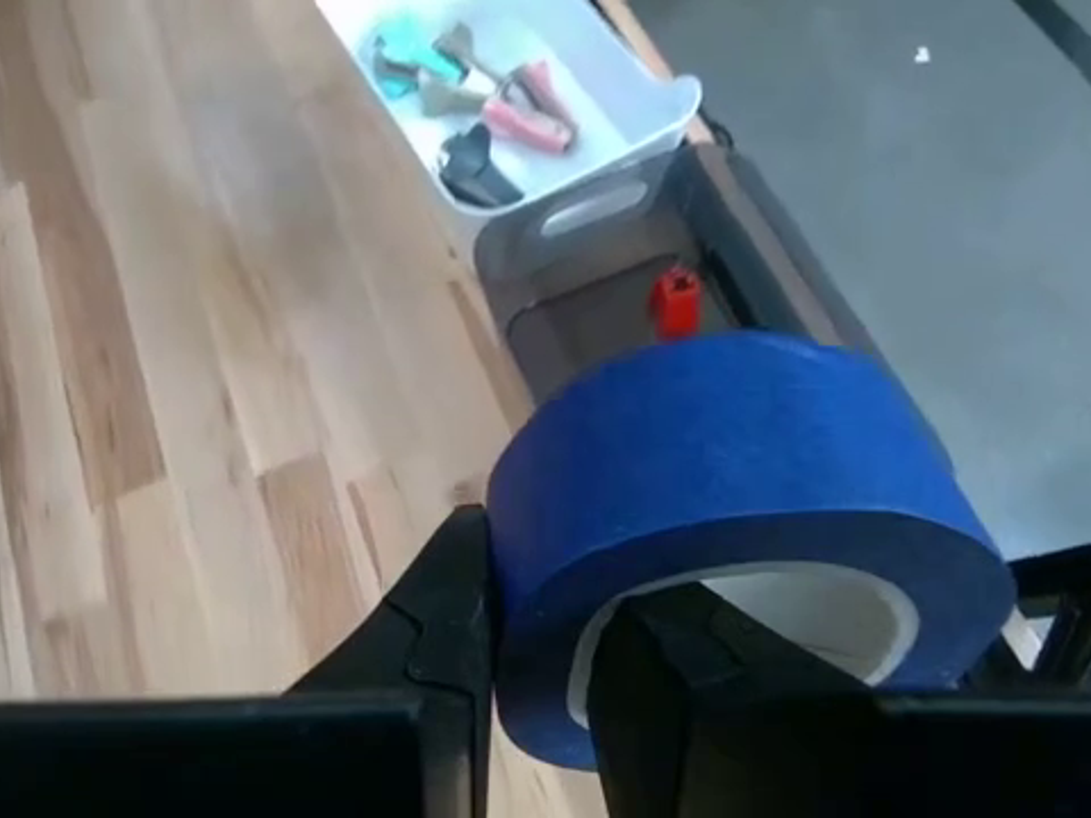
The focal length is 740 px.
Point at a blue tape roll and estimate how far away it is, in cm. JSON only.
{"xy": [739, 453], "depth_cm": 7.4}
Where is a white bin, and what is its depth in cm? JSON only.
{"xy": [633, 110], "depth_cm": 41.5}
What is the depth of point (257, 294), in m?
0.426
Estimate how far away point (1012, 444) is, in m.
1.199
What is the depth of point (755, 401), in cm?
7.8
